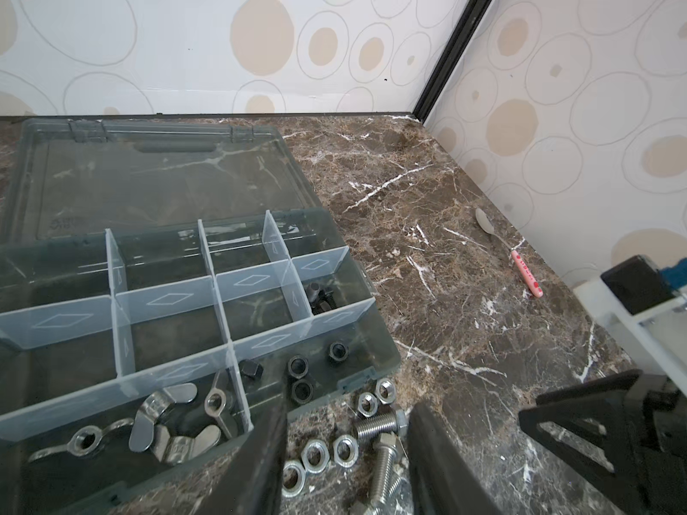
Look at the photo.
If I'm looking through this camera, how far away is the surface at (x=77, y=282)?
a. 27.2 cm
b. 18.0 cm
a
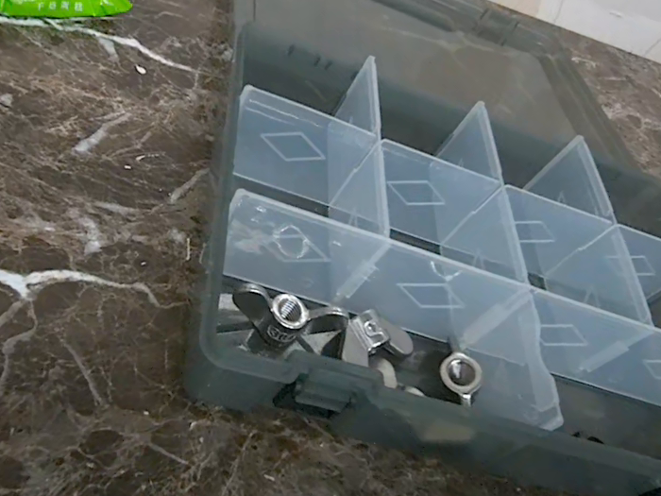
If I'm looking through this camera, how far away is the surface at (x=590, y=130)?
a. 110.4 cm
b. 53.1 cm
b
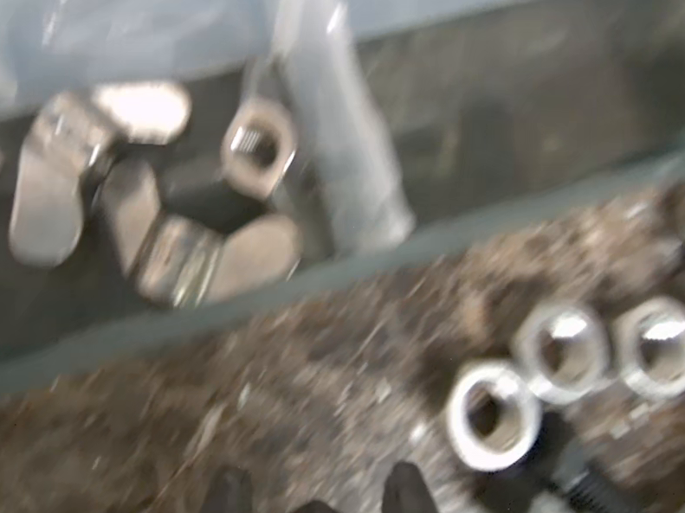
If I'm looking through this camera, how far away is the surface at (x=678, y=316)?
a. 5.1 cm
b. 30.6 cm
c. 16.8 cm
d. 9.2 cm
c
